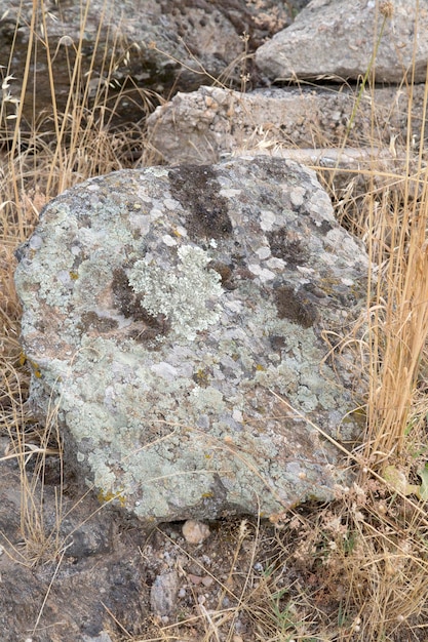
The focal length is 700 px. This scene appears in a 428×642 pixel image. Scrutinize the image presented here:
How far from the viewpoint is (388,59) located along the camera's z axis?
3.34 metres

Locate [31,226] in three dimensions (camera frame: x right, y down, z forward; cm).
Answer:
(-69, -36, 264)

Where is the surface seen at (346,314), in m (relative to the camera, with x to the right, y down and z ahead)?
(0.43, -0.02, 2.25)

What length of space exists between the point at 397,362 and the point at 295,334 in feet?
1.08

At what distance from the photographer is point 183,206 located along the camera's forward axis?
2.35 m

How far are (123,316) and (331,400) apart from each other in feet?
2.25

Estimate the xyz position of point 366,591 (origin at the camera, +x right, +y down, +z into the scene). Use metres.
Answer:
(0.41, 0.73, 1.88)

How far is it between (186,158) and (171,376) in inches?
61.0

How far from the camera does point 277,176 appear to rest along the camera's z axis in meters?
2.52

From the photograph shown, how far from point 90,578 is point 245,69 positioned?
2757mm

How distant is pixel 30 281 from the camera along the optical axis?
215 centimetres

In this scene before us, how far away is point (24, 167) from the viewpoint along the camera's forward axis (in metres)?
3.52

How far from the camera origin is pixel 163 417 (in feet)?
6.54

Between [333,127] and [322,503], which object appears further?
[333,127]

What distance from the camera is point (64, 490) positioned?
2039mm

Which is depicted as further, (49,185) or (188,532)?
(49,185)

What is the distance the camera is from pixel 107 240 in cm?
222

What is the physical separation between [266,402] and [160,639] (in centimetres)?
71

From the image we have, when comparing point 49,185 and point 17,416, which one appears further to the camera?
point 49,185

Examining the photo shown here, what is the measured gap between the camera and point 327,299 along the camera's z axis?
2.27m

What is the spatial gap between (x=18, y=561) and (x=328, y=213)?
153 cm
